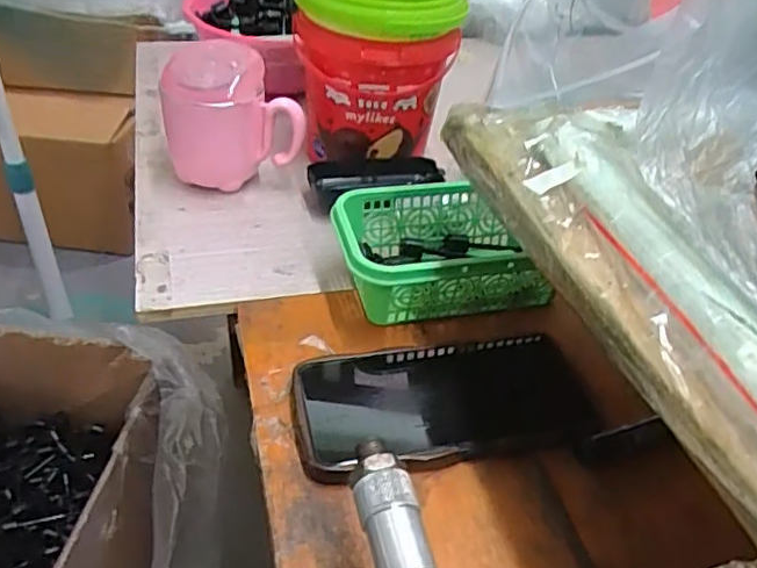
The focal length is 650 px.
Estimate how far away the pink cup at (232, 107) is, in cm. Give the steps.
Opposite edges: (232, 41), (232, 192)
Actual size ≈ 12.3 cm
Apparent size = 192 - 41 = 151 px
Depth = focal length * actual size / apparent size = 650 * 12.3 / 151 = 52.9 cm
